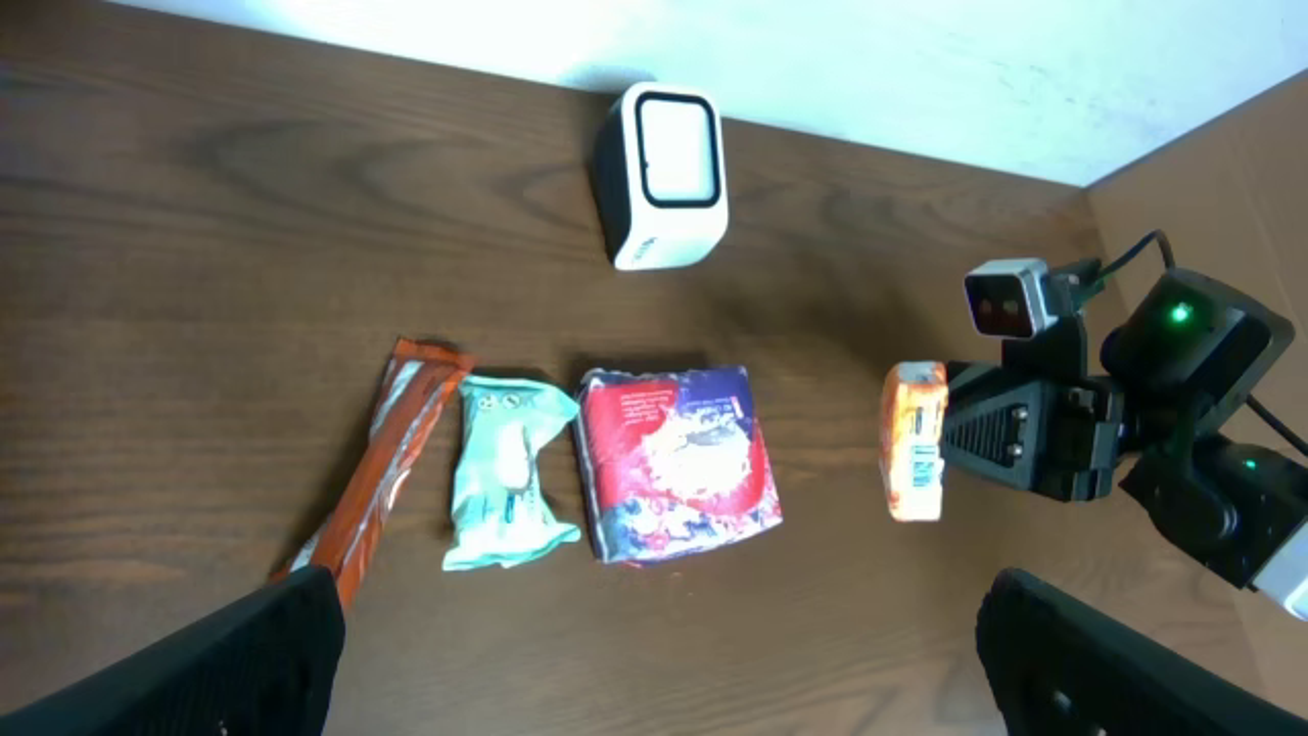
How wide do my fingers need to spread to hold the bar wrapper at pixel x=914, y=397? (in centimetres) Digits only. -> 2.9
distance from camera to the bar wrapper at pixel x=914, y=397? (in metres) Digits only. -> 0.333
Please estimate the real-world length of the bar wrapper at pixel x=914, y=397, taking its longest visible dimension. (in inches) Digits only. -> 3.2
